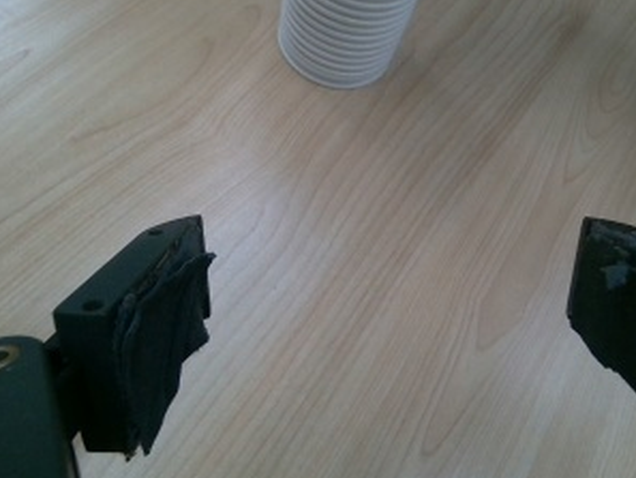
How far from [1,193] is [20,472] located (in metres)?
0.213

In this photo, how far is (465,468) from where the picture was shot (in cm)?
20.6

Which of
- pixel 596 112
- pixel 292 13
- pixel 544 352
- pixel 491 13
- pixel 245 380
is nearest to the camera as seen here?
pixel 245 380

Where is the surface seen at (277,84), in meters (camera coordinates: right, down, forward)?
(-0.023, -0.090, 0.272)

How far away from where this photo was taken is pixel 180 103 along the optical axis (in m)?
0.256

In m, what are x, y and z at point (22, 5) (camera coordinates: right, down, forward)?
(-0.163, -0.129, 0.264)

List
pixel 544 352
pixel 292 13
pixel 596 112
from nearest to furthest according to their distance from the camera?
pixel 544 352 → pixel 292 13 → pixel 596 112

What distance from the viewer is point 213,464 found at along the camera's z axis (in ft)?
0.628

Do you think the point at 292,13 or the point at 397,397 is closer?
the point at 397,397

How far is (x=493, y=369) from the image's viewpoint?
0.226 m

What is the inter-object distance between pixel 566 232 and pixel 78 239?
0.261m

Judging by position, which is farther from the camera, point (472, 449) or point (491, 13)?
point (491, 13)

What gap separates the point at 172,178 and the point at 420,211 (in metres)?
0.132

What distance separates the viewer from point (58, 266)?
0.697 feet

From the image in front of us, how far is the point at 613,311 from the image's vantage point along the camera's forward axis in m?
0.082

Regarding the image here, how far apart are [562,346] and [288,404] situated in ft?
0.479

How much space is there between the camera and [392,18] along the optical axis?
237mm

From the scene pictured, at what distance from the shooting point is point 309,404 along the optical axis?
20.6 centimetres

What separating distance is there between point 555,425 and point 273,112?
22.0 cm

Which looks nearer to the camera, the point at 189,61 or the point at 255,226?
the point at 255,226

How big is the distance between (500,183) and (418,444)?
0.155 metres

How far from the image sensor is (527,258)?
0.255 m

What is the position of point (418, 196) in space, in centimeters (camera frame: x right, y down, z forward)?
(5.7, -2.4, 25.8)
